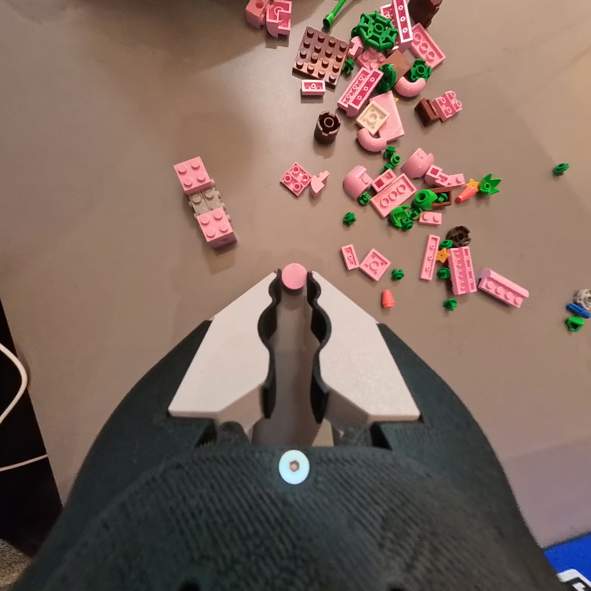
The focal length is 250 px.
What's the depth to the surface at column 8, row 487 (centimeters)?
17.2 centimeters
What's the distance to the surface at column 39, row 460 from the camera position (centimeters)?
17.8 centimeters
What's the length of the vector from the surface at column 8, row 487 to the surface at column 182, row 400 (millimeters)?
225 millimeters
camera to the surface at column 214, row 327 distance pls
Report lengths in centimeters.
9.2 centimeters
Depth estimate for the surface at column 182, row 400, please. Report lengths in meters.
0.066 meters
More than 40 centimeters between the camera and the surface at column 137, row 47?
nope
